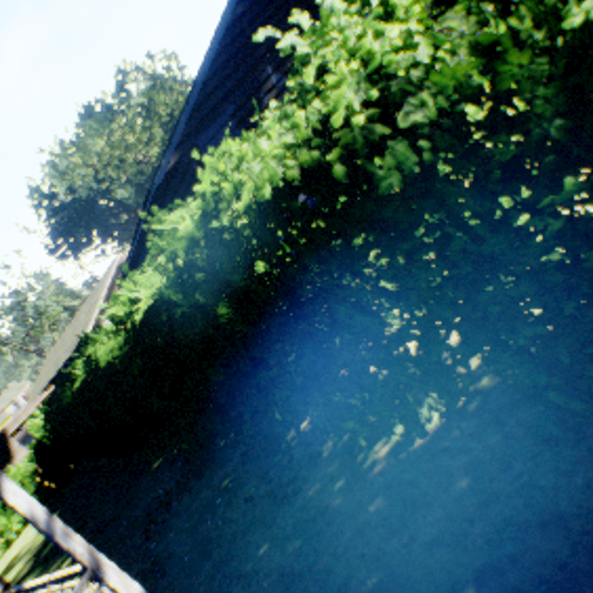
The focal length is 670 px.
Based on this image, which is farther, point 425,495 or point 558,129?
point 425,495

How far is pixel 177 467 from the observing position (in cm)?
1368

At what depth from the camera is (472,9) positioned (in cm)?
309

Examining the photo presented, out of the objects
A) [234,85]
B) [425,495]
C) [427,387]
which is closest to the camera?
[427,387]

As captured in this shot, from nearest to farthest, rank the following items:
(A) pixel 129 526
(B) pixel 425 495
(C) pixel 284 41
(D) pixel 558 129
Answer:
(D) pixel 558 129, (C) pixel 284 41, (B) pixel 425 495, (A) pixel 129 526

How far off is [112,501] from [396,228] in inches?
596

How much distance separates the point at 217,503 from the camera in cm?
971

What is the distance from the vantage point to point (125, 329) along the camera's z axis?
28.7ft

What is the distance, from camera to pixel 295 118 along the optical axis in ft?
11.5

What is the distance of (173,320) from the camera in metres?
8.03

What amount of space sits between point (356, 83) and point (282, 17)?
15931 millimetres

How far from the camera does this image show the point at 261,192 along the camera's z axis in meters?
3.62

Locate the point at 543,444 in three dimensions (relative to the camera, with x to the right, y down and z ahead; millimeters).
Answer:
(1686, 1021, 4757)

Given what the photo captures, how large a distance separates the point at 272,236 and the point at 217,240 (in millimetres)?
633

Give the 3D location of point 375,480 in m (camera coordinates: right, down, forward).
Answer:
(0.72, 1.72, 6.34)

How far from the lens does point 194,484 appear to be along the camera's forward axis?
1158cm

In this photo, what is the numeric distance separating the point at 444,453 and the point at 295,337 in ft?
5.17

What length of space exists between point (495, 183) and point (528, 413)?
7.30 ft

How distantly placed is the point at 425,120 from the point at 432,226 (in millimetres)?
889

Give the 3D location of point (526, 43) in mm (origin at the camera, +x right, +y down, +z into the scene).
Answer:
(1076, -1197, 3266)

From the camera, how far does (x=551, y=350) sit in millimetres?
3558

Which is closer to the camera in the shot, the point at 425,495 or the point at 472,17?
the point at 472,17

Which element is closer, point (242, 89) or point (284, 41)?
point (284, 41)
